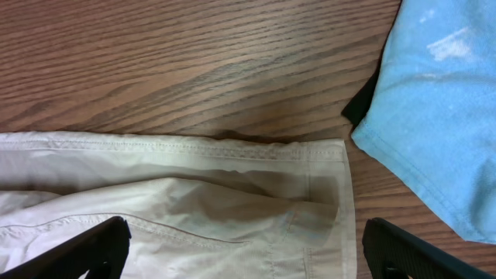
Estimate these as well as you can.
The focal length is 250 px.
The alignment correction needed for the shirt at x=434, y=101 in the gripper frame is 12.7 cm right and 2.4 cm up.
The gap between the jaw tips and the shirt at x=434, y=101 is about 15.8 cm.
